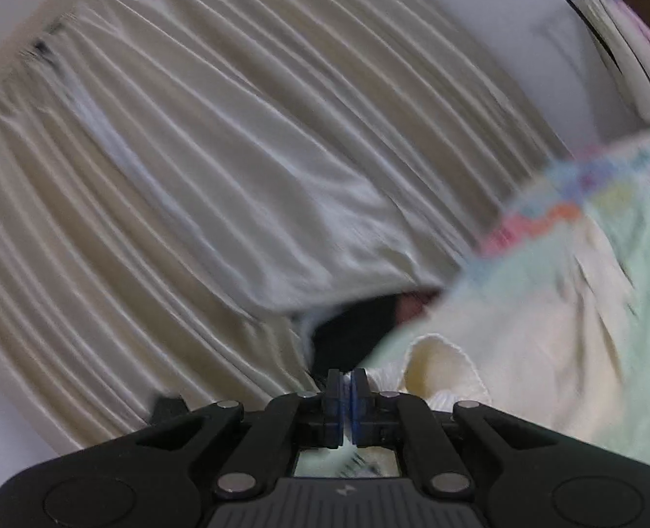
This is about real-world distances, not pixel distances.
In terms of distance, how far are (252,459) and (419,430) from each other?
1.45 inches

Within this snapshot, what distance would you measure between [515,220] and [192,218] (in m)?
0.87

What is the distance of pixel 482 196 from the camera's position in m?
1.27

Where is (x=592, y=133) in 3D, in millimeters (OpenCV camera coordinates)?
(1133, -593, 1192)

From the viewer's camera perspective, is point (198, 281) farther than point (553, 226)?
Yes

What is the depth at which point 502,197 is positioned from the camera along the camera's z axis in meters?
1.28

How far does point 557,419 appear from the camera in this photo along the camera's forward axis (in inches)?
12.19

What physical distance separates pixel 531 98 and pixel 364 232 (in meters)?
1.11

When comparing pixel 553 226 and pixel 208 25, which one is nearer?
pixel 553 226

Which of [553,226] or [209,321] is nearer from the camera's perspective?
[553,226]

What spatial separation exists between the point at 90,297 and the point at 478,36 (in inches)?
72.35

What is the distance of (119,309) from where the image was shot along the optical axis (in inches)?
37.80

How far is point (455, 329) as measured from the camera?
0.65m

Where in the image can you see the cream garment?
(512, 344)

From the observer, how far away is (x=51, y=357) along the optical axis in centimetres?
93.5

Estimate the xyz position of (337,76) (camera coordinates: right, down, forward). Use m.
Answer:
(0.036, -0.670, 1.183)

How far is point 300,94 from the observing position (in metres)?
1.10

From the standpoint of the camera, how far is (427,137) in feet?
4.08
